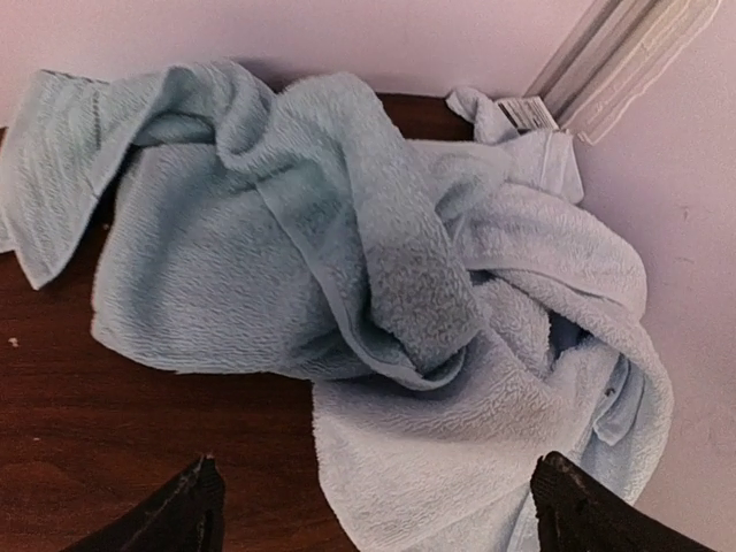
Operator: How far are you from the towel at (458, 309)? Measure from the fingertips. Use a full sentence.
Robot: Right now, the towel at (458, 309) is 7.5 centimetres from the gripper tips.
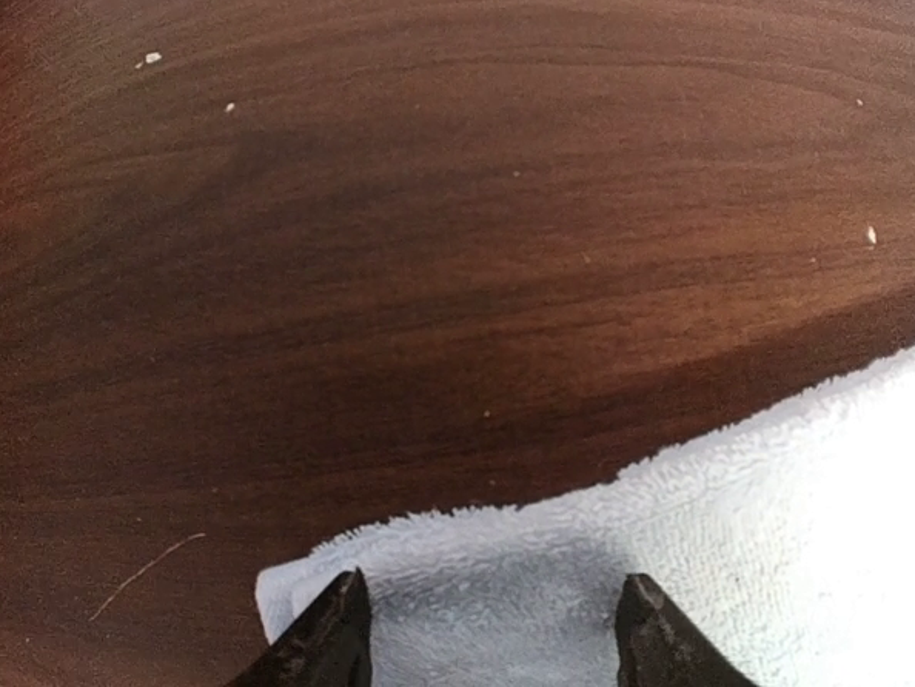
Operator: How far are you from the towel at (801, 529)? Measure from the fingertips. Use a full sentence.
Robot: Right now, the towel is 6.8 centimetres from the gripper tips.
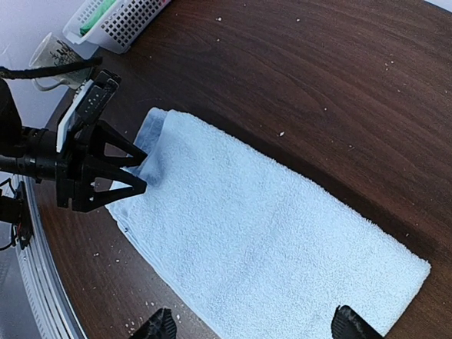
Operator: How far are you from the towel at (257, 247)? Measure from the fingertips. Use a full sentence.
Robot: Right now, the towel at (257, 247) is 14.8 centimetres from the gripper tips.
